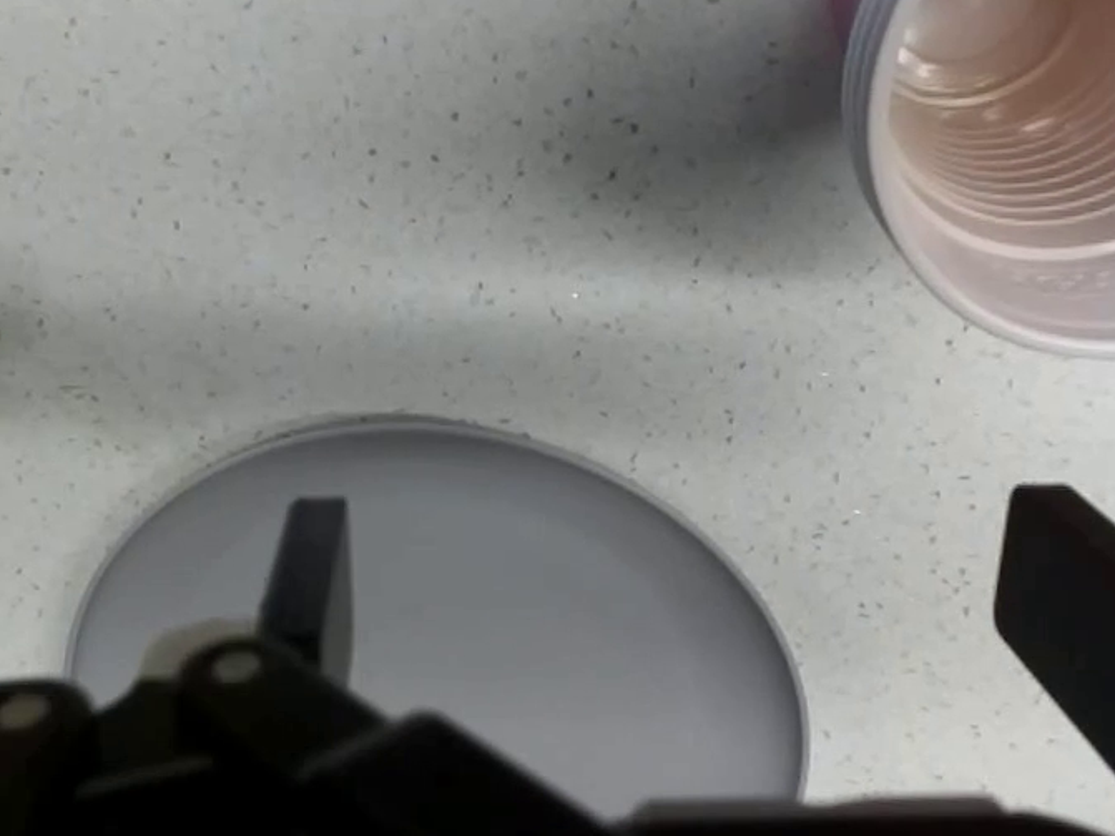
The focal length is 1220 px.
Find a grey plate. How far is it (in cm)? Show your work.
Position in the image: (565, 627)
Endpoints: (133, 530), (794, 679)
Size in the image = √((794 − 133)² + (679 − 530)²) = 678 px
Actual size ≈ 23.3 cm
Distance from the camera = focal length × actual size ÷ size in the image = 1220 × 23.3 ÷ 678 = 41.9 cm
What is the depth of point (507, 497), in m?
0.397
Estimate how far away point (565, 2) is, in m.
0.329
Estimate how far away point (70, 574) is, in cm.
43.9
